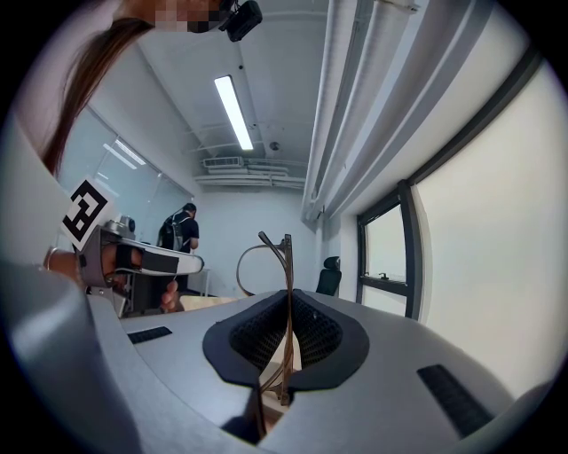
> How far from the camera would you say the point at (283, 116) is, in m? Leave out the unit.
1.824
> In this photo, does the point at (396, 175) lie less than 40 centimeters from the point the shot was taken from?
No
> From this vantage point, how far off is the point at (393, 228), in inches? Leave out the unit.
43.5
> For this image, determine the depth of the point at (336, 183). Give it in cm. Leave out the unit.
154.4
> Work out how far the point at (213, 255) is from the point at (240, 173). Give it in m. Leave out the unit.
1.926
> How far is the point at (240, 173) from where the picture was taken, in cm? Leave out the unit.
269.7
